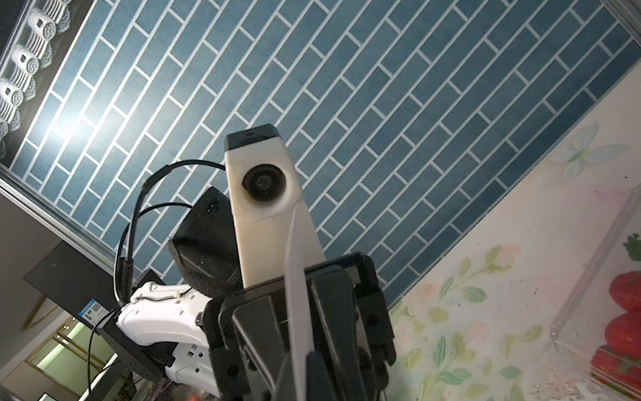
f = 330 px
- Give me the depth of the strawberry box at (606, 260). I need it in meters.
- Maybe 0.359 meters.
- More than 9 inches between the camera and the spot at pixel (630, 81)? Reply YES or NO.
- YES
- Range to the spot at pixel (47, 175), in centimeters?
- Somewhere near 69.6 centimeters.
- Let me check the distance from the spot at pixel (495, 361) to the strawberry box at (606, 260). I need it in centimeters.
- Around 18.9 centimeters, point to point.
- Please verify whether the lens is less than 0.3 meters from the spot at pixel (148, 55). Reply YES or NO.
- NO
